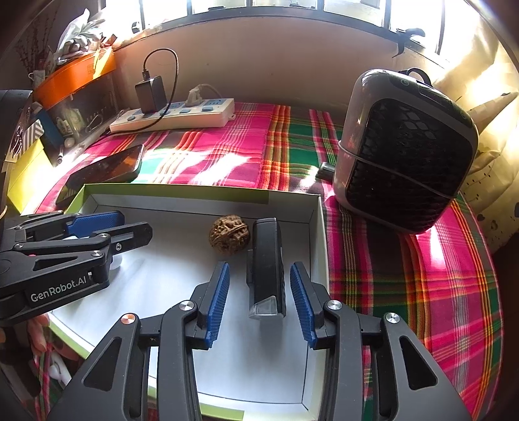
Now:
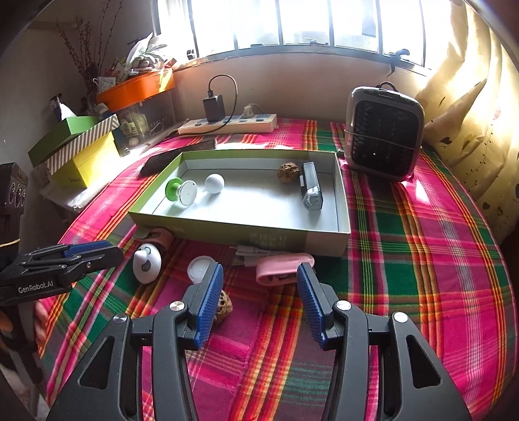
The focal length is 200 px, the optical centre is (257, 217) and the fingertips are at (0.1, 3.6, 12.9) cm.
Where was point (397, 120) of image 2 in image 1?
[436, 146]
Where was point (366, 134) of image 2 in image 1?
[379, 163]
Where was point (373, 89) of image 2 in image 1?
[406, 79]
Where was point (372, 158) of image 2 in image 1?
[381, 200]
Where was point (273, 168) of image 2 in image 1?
[211, 214]
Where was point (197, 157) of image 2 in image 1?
[105, 191]
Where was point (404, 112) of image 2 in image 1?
[451, 133]
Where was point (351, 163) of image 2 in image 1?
[343, 200]
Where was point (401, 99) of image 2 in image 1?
[451, 109]
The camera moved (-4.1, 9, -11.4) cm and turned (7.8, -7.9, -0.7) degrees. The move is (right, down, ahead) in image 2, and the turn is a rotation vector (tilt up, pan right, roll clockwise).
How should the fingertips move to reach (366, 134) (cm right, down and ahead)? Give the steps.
In image 1: (379, 163)
Lens distortion: too large to triangulate
Depth by eye ≈ 22.6 cm
Right of the camera ≈ 14.7 cm
Down from the camera ≈ -11.2 cm
Offset = (right, down, depth) − fingertips = (14.7, -11.2, 22.6) − (0.1, 3.6, 12.9) = (14.6, -14.8, 9.7) cm
Between the fingers? no
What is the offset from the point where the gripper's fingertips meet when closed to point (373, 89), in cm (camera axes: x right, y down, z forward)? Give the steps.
In image 1: (406, 79)
Lens distortion: large, but it mostly cancels out here
With the camera's turn undone = (406, 79) rotated by (-7.8, 7.9, 0.7) degrees = (440, 105)
Disparity in x = 440 − 373 = 67 px
Pixels from centre = 440 − 257 = 183 px
Depth = (focal length × move right − pixels from centre × move ahead) ÷ disparity = (200 × (-4.1) − 183 × (-11.4)) ÷ 67 = (-820 − (-2086.2)) ÷ 67 = 1266.2 ÷ 67 = 18.9 cm
Right of the camera ≈ 15.1 cm
Down from the camera ≈ -16.7 cm
Offset = (right, down, depth) − fingertips = (15.1, -16.7, 18.9) − (0.1, 3.6, 12.9) = (15.0, -20.3, 6.0) cm
Between the fingers? no
